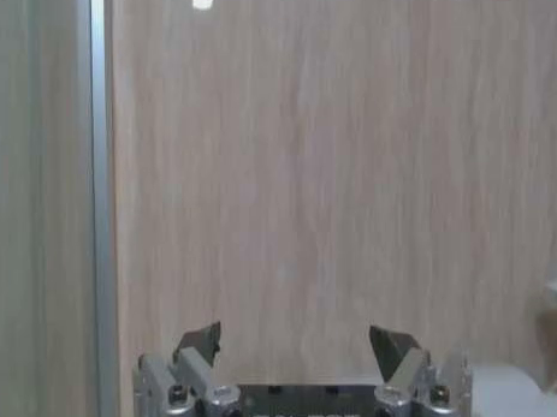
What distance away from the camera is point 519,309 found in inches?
37.24

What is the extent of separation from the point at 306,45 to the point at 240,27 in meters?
0.139

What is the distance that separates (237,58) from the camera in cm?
79.2

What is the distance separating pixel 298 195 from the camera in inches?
33.12

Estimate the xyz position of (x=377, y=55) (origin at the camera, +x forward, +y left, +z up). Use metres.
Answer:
(0.842, -0.211, 0.247)

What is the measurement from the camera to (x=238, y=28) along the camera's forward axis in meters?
0.788

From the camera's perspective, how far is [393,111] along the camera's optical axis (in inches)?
33.82

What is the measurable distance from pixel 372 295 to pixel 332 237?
138 mm

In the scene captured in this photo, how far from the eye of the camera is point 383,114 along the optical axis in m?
0.855

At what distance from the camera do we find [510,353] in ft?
3.067

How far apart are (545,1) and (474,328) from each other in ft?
2.013

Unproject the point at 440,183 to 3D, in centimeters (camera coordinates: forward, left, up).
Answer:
(89.5, -37.3, 4.4)

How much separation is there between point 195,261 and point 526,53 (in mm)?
846

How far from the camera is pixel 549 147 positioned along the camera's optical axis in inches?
37.25

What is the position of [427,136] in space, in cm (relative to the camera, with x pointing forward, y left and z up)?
(87.8, -33.5, 12.2)

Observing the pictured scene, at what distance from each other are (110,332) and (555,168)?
3.516ft

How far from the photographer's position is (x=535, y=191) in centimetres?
95.0

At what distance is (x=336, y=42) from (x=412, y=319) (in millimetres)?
498
